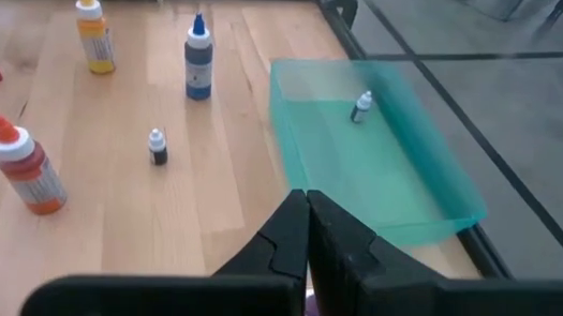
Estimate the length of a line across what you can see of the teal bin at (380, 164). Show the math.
Actual span ≈ 27.9 cm
Edge pixels: (301, 60), (420, 244)
Span in pixels = √((420 − 301)² + (244 − 60)²) = 219 px
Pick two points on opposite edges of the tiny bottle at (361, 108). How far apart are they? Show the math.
Actual span ≈ 4.7 cm
Edge pixels: (354, 121), (370, 92)
Span in pixels = √((370 − 354)² + (121 − 92)²) = 33 px
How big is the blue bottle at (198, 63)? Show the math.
Actual span ≈ 11.2 cm
Edge pixels: (198, 14), (198, 100)
Span in pixels = 100 − 14 = 86 px
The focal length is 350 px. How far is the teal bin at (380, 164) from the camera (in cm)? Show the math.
Distance = focal length × actual span / span in pixels = 350 × 27.9 / 219 = 44.6 cm
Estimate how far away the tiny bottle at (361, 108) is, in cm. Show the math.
Distance = focal length × actual span / span in pixels = 350 × 4.7 / 33 = 49.8 cm
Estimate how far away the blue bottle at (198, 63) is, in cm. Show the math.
Distance = focal length × actual span / span in pixels = 350 × 11.2 / 86 = 45.6 cm
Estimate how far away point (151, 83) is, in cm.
48.5
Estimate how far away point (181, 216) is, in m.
0.363
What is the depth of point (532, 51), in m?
2.714
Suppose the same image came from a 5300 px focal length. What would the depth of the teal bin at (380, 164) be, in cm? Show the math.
Distance = focal length × actual span / span in pixels = 5300 × 27.9 / 219 = 675.2 cm
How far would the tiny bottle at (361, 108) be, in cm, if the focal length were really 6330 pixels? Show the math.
Distance = focal length × actual span / span in pixels = 6330 × 4.7 / 33 = 901.5 cm
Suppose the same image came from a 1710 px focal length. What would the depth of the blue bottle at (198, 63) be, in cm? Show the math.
Distance = focal length × actual span / span in pixels = 1710 × 11.2 / 86 = 222.7 cm
